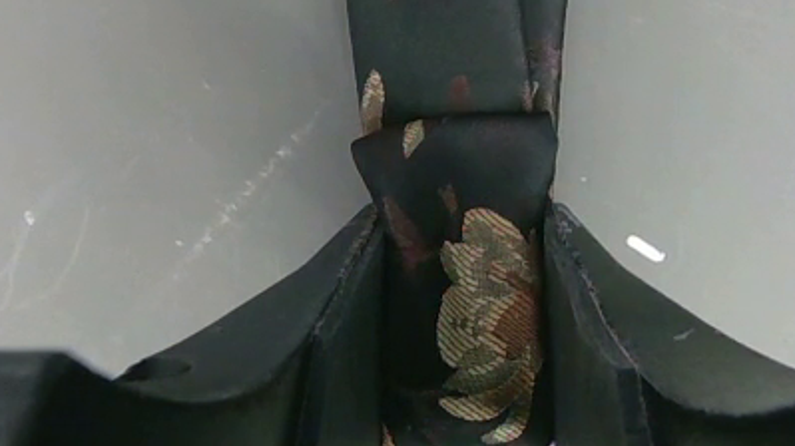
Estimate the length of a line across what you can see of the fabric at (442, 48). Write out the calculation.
Real size ≈ 3.6 cm
Opposite edges: (354, 52), (561, 44)
Apparent size = sqrt((561 - 354)^2 + (52 - 44)^2) = 207 px
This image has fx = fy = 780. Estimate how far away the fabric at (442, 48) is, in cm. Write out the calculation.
Depth = focal length * real size / apparent size = 780 * 3.6 / 207 = 13.6 cm
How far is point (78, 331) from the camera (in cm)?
16.1
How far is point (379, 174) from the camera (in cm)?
13.4
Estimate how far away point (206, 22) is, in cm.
14.3
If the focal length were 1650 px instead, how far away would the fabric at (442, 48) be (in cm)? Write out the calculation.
Depth = focal length * real size / apparent size = 1650 * 3.6 / 207 = 28.7 cm
